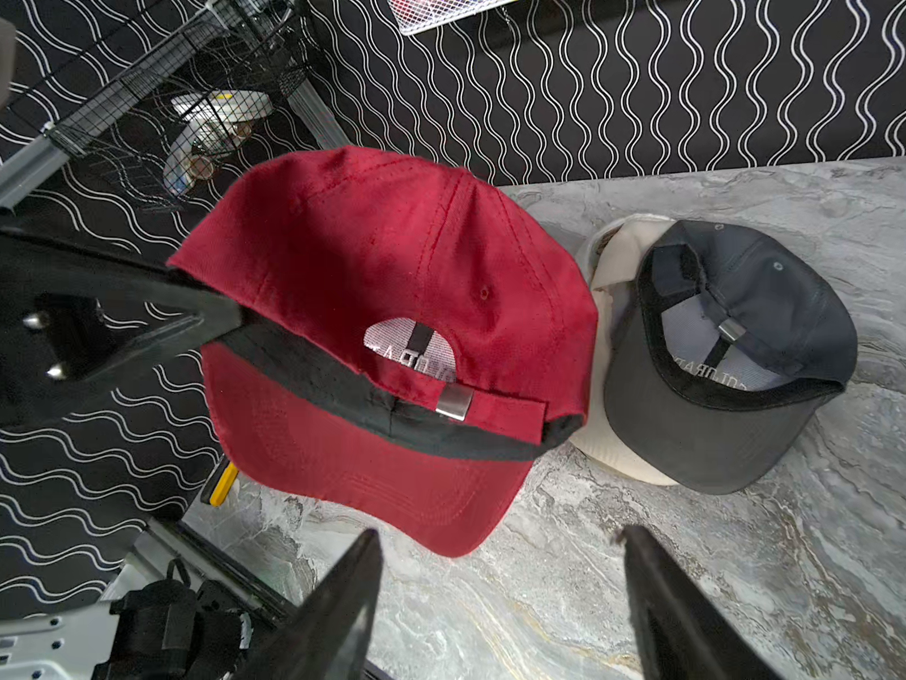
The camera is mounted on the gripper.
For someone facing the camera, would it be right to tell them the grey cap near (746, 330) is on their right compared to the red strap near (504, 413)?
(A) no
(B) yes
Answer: A
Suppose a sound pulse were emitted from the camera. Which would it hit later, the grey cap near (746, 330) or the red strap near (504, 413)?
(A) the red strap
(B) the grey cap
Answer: B
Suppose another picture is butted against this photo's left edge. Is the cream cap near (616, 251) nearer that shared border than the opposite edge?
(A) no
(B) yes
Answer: A
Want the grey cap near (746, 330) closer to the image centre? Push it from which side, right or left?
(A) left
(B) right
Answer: B
